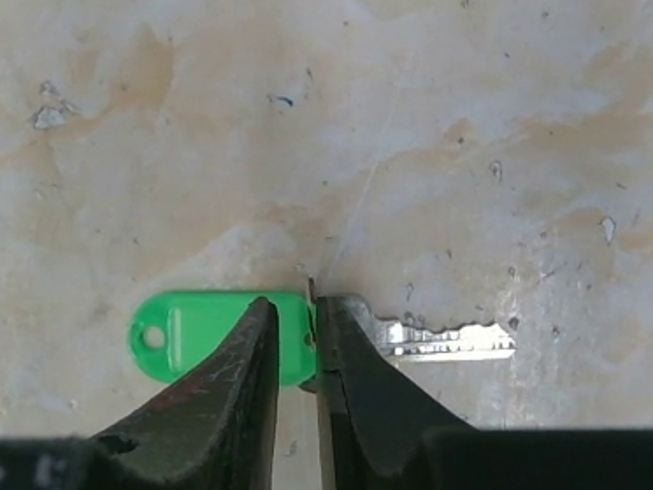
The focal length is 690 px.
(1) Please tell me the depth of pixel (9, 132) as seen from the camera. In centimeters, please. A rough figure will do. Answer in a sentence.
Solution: The range from the camera to pixel (9, 132) is 17 cm.
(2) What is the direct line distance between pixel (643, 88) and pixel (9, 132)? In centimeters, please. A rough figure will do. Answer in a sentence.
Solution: In the real scene, pixel (643, 88) and pixel (9, 132) are separated by 15 cm, point to point.
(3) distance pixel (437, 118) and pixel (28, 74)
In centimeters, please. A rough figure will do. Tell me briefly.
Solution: Straight-line distance, pixel (437, 118) to pixel (28, 74): 10 cm.
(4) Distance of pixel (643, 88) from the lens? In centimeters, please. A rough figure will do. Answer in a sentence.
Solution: The distance from the camera to pixel (643, 88) is 16 cm.
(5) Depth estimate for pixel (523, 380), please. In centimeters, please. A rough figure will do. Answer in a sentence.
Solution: The distance between the camera and pixel (523, 380) comes out to 17 cm.
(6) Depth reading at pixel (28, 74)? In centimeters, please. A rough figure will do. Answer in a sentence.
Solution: The camera is separated from pixel (28, 74) by 17 cm.
